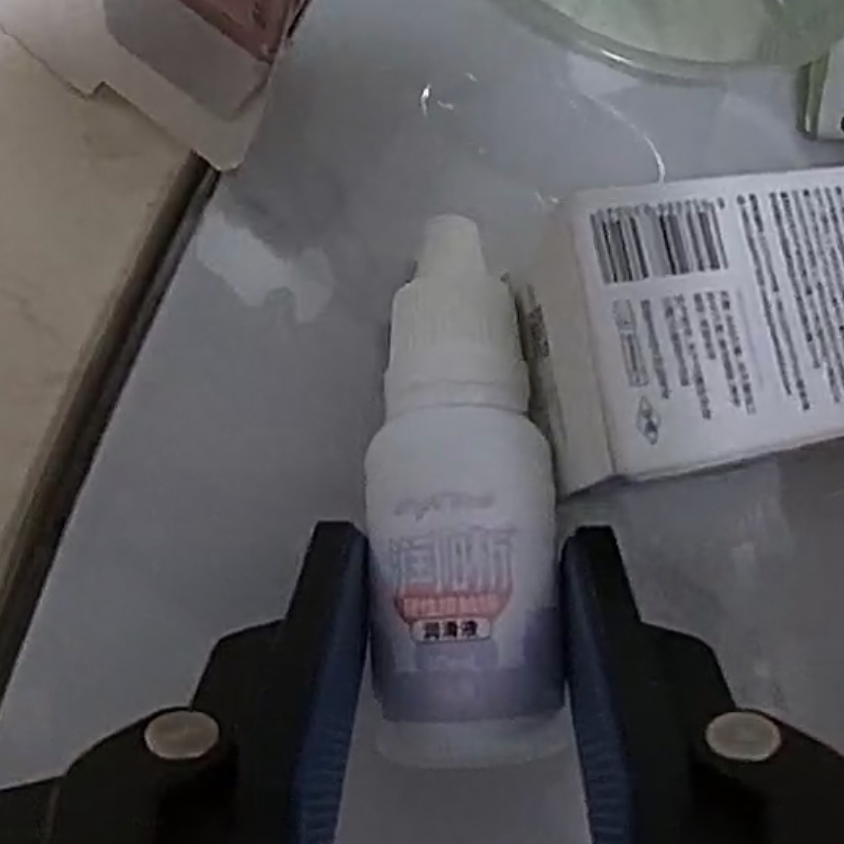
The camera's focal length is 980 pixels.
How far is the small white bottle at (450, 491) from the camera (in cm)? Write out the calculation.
True span ≈ 2.1 cm
Edge pixels: (365, 495), (552, 487)
Span in pixels = √((552 − 365)² + (495 − 487)²) = 187 px
Depth = focal length × true span ÷ span in pixels = 980 × 2.1 ÷ 187 = 11.0 cm
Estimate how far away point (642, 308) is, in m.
0.108
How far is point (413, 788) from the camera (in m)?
0.118
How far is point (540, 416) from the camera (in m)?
0.119
